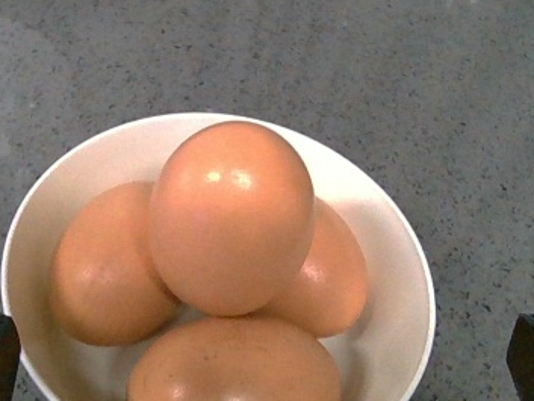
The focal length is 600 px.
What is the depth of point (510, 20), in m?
0.37
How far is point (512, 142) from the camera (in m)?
0.29
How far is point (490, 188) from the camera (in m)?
0.26
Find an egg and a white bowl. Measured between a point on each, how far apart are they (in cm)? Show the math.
Egg: at (229, 394), depth ≈ 14.0 cm
White bowl: at (380, 354), depth ≈ 16.9 cm
Offset across the image ≈ 4.4 cm
Depth offset = 16.9 − 14.0 = 2.9 cm
Total distance = √(offset across the image² + depth offset²) = √(4.4² + 2.9²) = 5.3 cm
